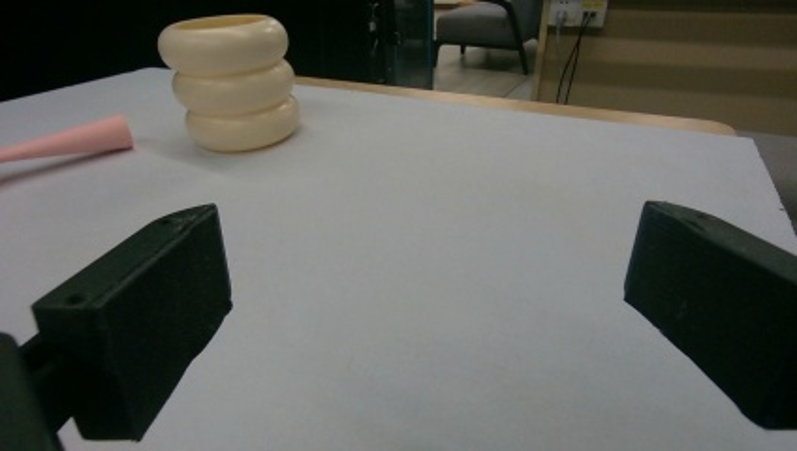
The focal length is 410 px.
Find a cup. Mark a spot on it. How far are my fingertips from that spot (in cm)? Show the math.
Where the fingertips would meet: at (430, 249), depth ≈ 11.2 cm
Cup: at (232, 81), depth ≈ 32.5 cm
Forward = object depth − fingertip depth = 32.5 − 11.2 = 21.3 cm
Right of the fingertips ≈ -14.1 cm
Down from the fingertips ≈ -12.1 cm
Distance = √(forward² + right² + down²) = √(21.3² + (-14.1)² + (-12.1)²) = 28.3 cm
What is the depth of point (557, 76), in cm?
145.8
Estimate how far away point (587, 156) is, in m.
0.317
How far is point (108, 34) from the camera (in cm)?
82.4
